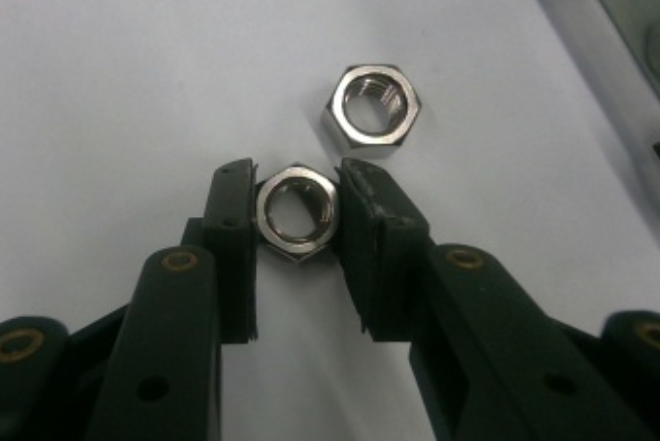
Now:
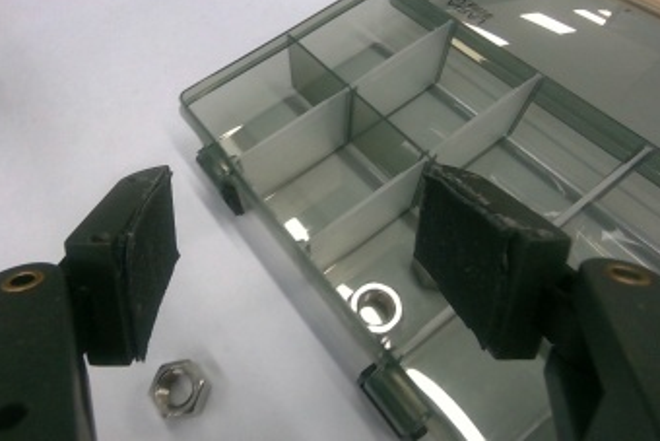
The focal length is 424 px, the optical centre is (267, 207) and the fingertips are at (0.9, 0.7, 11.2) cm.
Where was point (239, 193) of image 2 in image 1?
out of view
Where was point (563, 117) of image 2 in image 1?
out of view
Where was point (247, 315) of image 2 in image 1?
[476, 25]
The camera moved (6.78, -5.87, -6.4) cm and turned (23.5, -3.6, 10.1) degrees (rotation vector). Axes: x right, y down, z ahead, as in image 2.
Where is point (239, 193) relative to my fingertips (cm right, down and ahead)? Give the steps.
In image 1: out of view, so can't triangulate
Depth ≈ 18.9 cm
Right of the camera = (x - centre x) × depth / focal length = (239 - 267) × 18.9 / 424 = -1.2 cm
Down from the camera = (y - centre y) × depth / focal length = (193 - 207) × 18.9 / 424 = -0.6 cm
Offset = (right, down, depth) - fingertips = (-1.2, -0.6, 18.9) - (0.9, 0.7, 11.2) = (-2.1, -1.3, 7.7) cm
Between the fingers? no
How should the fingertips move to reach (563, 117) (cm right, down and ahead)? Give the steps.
In image 1: out of view, so can't triangulate
Depth ≈ 18.3 cm
Right of the camera ≈ 13.0 cm
Down from the camera ≈ -3.9 cm
Offset = (right, down, depth) - fingertips = (13.0, -3.9, 18.3) - (0.9, 0.7, 11.2) = (12.1, -4.6, 7.1) cm
Between the fingers? no
